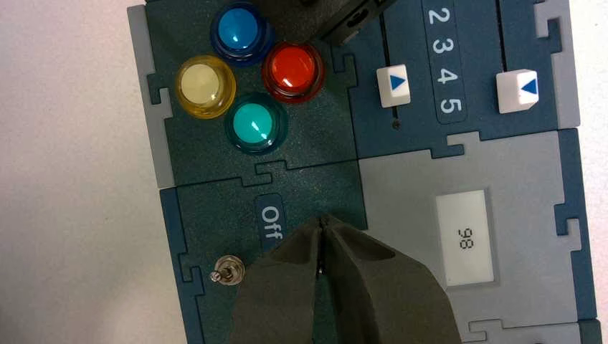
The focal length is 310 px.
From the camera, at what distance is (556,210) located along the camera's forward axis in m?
0.153

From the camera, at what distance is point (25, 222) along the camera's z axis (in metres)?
0.266

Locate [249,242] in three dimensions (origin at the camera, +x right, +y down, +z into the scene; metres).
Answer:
(-0.028, 0.039, 0.165)

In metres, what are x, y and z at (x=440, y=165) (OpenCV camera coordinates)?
(0.070, -0.002, 0.155)

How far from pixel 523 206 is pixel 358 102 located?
0.326ft

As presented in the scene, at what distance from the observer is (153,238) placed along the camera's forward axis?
0.848 feet

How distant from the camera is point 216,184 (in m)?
0.164

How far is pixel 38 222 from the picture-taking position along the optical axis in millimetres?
265

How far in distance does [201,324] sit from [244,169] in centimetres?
9.1

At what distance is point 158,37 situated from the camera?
160 millimetres

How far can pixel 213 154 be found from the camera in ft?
0.533

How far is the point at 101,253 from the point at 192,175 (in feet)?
0.547

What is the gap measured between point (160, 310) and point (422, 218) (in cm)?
23.4

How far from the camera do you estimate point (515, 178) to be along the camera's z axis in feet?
0.502

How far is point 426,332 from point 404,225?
93mm

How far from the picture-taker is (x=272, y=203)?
16.2 centimetres

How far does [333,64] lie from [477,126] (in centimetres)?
7.9

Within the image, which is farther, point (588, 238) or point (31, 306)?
point (31, 306)

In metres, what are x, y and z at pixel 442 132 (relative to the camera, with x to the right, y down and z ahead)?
(0.071, -0.019, 0.154)

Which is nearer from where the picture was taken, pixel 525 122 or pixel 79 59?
pixel 525 122

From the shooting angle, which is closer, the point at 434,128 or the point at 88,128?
the point at 434,128
